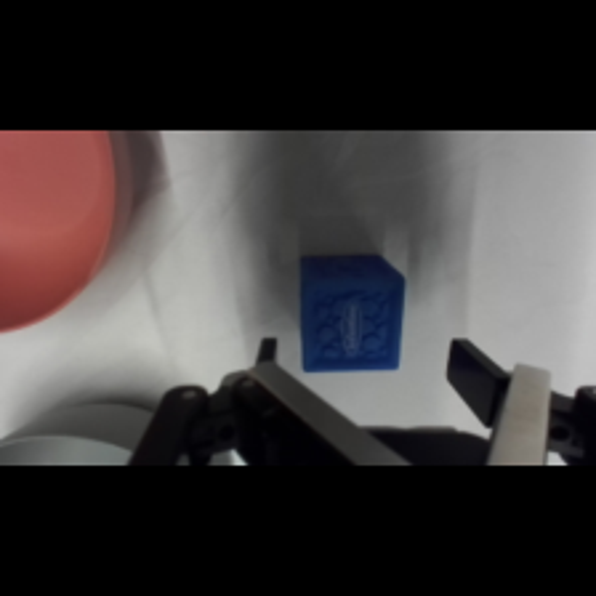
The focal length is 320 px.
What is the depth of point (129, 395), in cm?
23.7
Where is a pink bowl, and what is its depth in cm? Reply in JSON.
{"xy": [57, 187], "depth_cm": 19.3}
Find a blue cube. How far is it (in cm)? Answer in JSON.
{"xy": [352, 307], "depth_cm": 16.7}
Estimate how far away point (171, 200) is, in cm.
19.3
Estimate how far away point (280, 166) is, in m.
0.187
